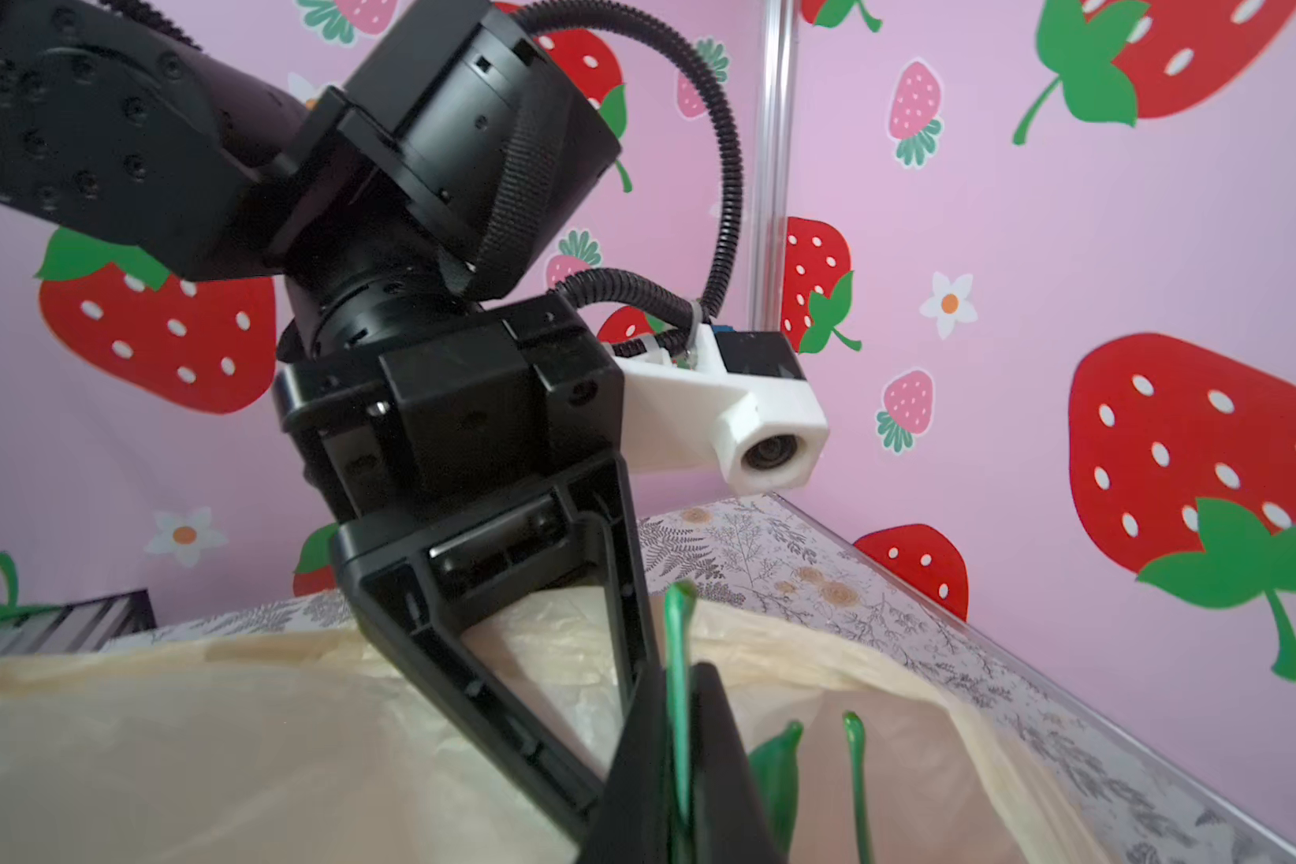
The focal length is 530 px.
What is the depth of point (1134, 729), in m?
0.41
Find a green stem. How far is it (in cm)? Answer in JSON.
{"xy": [1018, 139], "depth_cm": 46.4}
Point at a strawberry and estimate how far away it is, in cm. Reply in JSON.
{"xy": [1234, 487], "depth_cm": 35.8}
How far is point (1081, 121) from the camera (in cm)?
42.1
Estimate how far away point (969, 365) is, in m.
0.52
